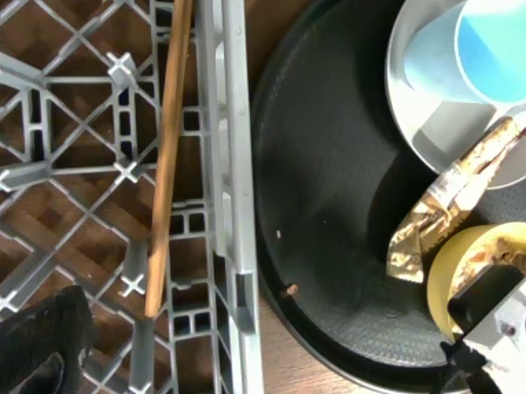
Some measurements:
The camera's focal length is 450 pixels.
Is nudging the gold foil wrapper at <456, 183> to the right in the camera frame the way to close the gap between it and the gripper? No.
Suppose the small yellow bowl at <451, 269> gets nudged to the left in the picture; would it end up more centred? Yes.
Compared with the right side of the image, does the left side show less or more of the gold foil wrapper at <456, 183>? Less.
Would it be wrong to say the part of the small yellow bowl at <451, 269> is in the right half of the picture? No.
